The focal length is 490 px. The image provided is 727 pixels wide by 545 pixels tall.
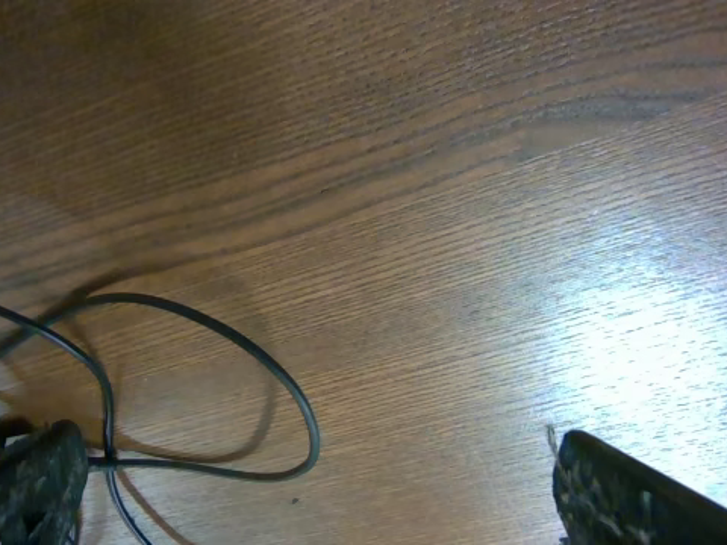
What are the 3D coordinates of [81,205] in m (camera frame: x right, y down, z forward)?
(-0.112, -0.027, 0.185)

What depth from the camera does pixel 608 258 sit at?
19.9 centimetres

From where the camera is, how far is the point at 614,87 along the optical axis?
0.583ft

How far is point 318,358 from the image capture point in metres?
0.21

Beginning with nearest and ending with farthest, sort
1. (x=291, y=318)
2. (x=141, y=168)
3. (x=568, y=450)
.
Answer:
(x=568, y=450) < (x=141, y=168) < (x=291, y=318)

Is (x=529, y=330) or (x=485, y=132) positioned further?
(x=529, y=330)

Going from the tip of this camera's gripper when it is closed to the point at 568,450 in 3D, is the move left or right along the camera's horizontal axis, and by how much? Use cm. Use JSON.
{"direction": "right", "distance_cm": 4.6}

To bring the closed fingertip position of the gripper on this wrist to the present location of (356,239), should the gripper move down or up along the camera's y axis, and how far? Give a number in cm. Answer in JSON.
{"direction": "up", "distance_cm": 4.7}

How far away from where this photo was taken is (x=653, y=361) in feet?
0.70

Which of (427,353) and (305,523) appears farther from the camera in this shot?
(305,523)

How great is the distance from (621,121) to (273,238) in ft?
0.44

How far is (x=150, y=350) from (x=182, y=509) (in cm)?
9.0

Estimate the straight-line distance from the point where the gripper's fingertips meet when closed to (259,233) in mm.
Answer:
114

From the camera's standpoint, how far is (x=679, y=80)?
17.8cm

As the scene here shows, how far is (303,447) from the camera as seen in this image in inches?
8.93

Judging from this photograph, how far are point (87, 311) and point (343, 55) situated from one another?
0.15m

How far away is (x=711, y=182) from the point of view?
0.623 ft

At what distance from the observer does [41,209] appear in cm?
18.6

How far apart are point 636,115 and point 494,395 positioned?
0.402ft

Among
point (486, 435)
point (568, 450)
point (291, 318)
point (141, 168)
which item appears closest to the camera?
point (568, 450)

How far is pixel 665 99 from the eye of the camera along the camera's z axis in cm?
18.0

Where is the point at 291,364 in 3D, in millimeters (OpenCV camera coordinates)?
(-32, 40, 212)

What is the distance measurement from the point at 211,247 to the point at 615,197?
0.16 metres

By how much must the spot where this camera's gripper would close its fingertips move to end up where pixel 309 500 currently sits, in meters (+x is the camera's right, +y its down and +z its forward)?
(-0.019, 0.077, 0.143)

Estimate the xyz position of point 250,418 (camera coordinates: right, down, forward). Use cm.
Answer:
(-5.2, 6.7, 22.1)

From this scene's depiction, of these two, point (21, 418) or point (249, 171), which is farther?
point (21, 418)

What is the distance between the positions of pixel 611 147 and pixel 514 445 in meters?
0.13
